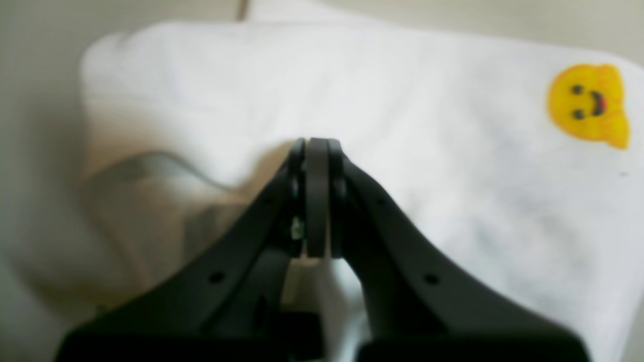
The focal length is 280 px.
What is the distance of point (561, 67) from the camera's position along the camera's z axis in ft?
0.46

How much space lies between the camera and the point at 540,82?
0.14 m

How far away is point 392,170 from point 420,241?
72 millimetres

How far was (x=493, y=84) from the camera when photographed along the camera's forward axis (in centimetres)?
13.9

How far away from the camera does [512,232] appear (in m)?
0.14

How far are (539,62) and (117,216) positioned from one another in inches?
8.57

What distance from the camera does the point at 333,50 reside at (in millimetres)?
135

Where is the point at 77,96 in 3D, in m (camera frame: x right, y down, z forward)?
(-0.111, -0.038, 0.123)

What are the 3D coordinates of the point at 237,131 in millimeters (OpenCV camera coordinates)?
(-40, -23, 129)

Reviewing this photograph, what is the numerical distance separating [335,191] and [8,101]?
0.15m

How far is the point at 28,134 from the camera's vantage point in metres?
0.12

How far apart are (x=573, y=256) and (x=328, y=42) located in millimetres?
165

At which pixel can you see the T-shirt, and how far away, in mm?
[403, 101], 137 mm

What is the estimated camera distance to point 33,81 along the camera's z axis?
12.1cm

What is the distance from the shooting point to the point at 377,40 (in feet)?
0.45
